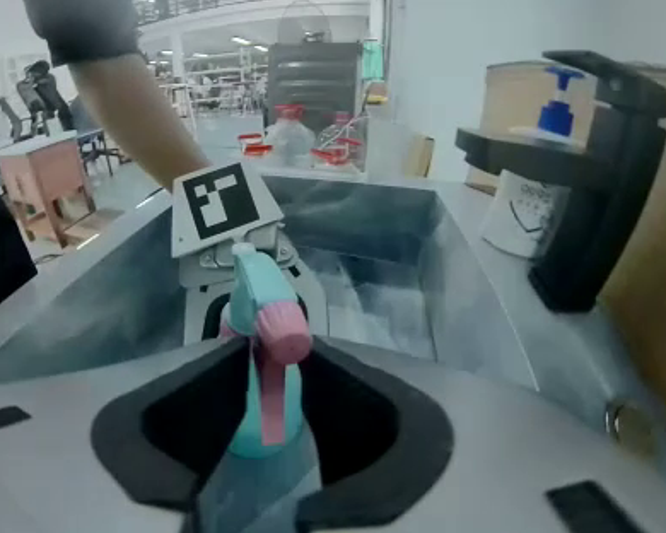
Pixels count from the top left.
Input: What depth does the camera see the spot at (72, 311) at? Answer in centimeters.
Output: 16.0 cm.
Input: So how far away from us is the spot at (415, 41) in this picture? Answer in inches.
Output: 39.8 in.
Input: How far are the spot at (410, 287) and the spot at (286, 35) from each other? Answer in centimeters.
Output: 607.3 cm.
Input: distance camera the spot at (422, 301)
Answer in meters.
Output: 0.373 m.
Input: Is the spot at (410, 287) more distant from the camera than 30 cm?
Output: Yes.
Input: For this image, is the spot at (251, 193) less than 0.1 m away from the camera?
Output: No.
